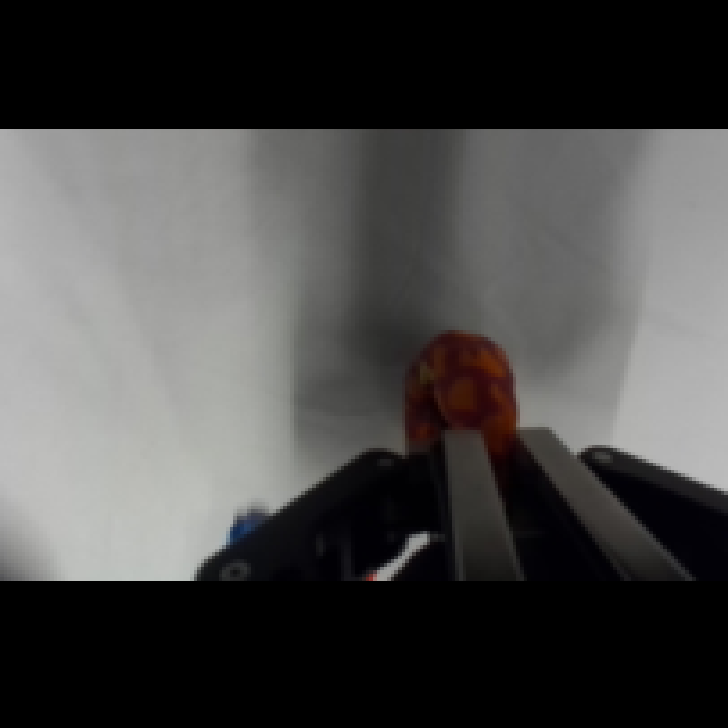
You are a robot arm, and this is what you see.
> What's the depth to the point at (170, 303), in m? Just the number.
0.163
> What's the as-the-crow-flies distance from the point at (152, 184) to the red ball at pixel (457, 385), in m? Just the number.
0.125
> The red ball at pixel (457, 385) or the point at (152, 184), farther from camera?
point at (152, 184)
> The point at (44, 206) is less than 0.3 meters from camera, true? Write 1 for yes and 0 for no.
1
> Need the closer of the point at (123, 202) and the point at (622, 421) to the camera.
point at (123, 202)
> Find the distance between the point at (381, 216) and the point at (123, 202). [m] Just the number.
0.090
